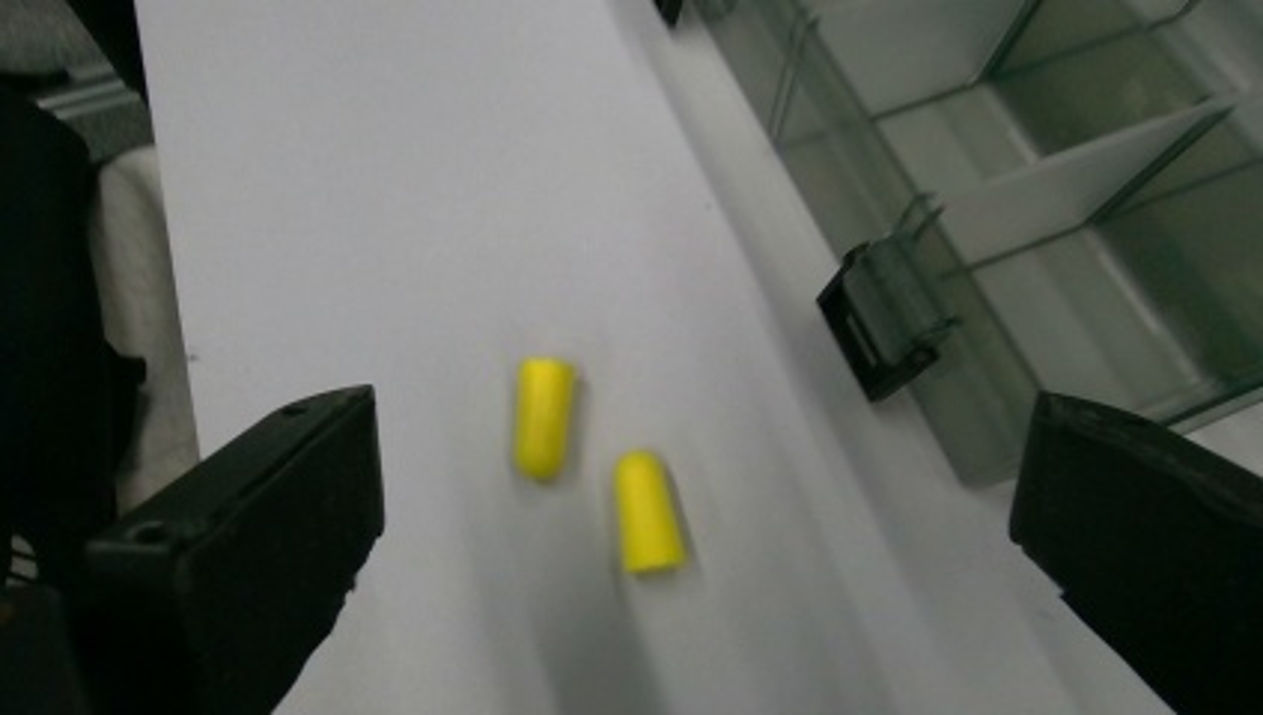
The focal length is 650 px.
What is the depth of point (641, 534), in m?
0.127
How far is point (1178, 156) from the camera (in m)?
0.132
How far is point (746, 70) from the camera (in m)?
0.167
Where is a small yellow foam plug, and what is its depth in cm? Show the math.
Position in the image: (641, 490)
Edge pixels: (642, 450), (656, 571)
Apparent size = √((656 - 642)² + (571 - 450)²) = 122 px
Actual size ≈ 2.4 cm
Distance from the camera = focal length · actual size / apparent size = 650 · 2.4 / 122 = 12.8 cm
